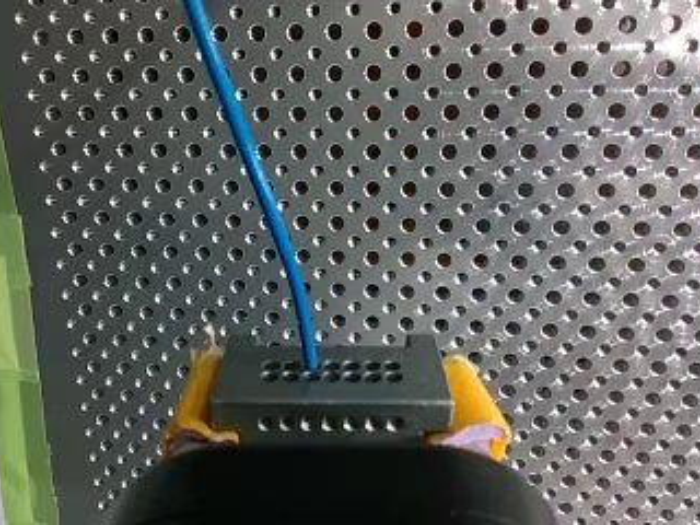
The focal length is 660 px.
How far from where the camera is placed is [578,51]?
1.082 feet

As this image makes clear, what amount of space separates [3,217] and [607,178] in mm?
346

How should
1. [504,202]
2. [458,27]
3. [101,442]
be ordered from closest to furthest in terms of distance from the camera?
[458,27] → [504,202] → [101,442]

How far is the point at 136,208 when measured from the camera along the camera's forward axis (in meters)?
0.382

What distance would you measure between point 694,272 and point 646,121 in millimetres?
86

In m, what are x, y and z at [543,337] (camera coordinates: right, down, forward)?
(0.110, 0.043, 0.380)

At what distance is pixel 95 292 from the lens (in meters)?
0.403

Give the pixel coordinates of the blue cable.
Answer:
[257,165]

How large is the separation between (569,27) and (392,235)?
13.5cm

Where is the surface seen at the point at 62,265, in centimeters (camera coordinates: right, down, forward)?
(-17.8, 0.2, 40.2)

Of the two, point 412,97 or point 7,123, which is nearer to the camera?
point 412,97

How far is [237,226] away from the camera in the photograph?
0.380 meters

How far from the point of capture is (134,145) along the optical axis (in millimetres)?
369

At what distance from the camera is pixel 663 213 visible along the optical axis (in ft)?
1.154

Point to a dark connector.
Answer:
(331, 386)

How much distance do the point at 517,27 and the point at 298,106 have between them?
0.379 ft

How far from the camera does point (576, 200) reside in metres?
0.353

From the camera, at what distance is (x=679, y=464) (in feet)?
1.305
